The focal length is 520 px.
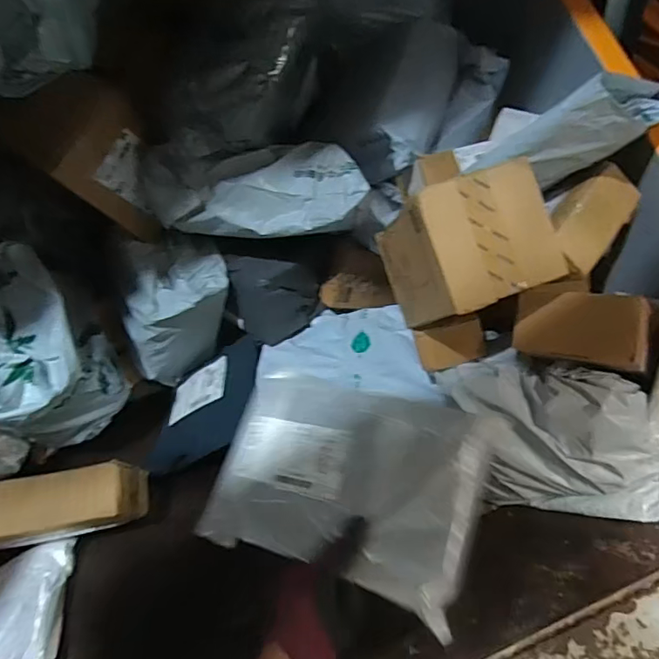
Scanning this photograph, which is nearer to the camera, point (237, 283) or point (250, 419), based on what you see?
point (250, 419)

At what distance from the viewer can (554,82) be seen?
0.66m

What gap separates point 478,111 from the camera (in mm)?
708

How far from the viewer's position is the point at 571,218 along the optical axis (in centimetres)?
56.3

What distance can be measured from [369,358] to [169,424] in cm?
33.4

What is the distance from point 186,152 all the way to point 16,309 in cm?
33.0

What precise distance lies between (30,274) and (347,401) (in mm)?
467

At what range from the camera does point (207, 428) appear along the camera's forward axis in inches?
29.80

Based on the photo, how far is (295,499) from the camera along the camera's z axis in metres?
0.56

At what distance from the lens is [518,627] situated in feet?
1.65

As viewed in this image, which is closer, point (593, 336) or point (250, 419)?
point (593, 336)

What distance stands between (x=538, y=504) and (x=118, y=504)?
20.65 inches

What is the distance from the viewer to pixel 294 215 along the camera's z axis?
2.157 ft

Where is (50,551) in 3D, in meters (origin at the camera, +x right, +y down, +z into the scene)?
(-0.366, 0.291, 0.678)

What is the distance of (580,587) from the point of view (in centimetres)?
52.7

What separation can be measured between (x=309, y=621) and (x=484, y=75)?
69.0cm

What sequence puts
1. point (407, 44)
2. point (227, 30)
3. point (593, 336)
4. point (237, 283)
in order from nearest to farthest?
point (593, 336) < point (227, 30) < point (407, 44) < point (237, 283)

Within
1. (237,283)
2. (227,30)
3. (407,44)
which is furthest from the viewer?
(237,283)

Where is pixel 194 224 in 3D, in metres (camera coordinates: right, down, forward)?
(-0.177, -0.138, 0.682)

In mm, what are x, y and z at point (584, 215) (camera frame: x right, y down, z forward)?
(278, -124, 565)

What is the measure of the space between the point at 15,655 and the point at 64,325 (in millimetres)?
394

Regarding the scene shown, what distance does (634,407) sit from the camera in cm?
53.5
